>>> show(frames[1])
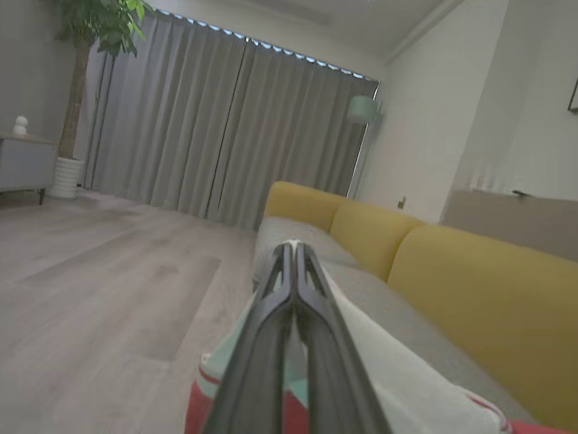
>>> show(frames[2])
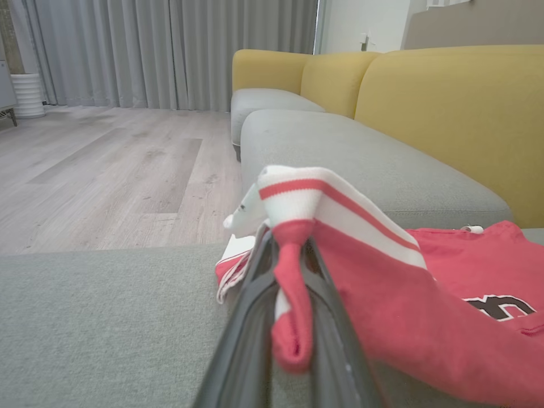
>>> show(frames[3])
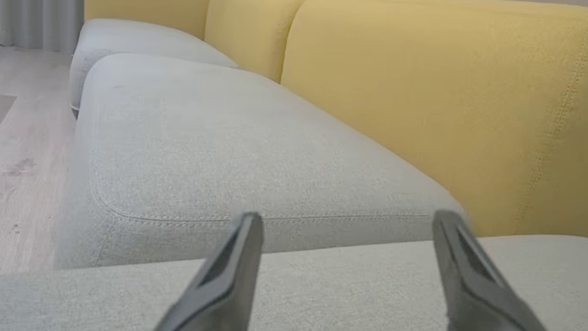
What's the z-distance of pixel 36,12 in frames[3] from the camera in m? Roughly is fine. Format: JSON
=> {"estimate_m": 3.0}
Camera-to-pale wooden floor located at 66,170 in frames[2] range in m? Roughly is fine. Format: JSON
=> {"estimate_m": 1.4}
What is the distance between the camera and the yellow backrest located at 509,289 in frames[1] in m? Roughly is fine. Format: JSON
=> {"estimate_m": 0.8}
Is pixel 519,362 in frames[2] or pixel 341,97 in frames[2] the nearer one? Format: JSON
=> {"estimate": "pixel 519,362 in frames[2]"}
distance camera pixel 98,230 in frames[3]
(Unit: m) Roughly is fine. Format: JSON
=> {"estimate_m": 0.5}
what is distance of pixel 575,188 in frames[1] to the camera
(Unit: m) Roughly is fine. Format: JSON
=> {"estimate_m": 1.2}
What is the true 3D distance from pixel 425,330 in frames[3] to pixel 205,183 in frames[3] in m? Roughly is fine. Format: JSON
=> {"estimate_m": 0.3}
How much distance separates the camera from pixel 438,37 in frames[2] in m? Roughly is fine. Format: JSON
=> {"estimate_m": 1.3}
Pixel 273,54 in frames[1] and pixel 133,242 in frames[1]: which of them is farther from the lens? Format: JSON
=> {"estimate": "pixel 273,54 in frames[1]"}
